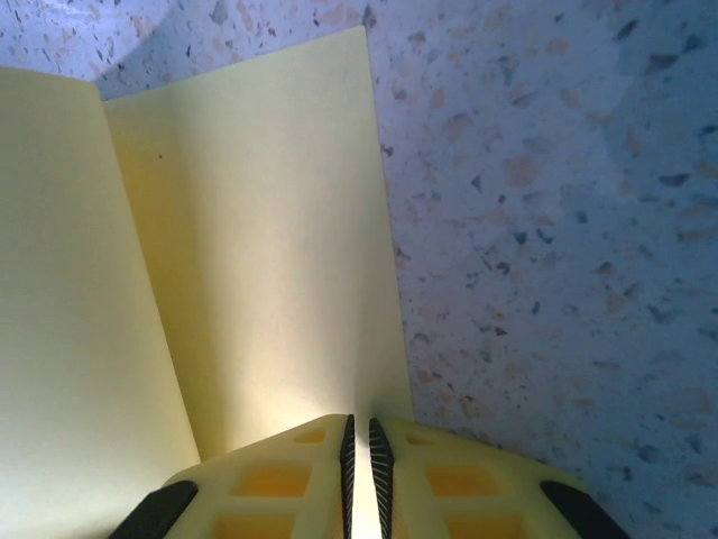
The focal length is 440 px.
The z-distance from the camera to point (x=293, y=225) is 8.3 cm.
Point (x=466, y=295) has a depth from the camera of 6.8 cm.
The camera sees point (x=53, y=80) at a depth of 7.2 cm.
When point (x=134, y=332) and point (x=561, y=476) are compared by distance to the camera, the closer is point (x=561, y=476).
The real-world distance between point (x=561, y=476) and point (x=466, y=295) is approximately 3.1 cm.
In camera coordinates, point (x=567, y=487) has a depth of 6.1 cm.
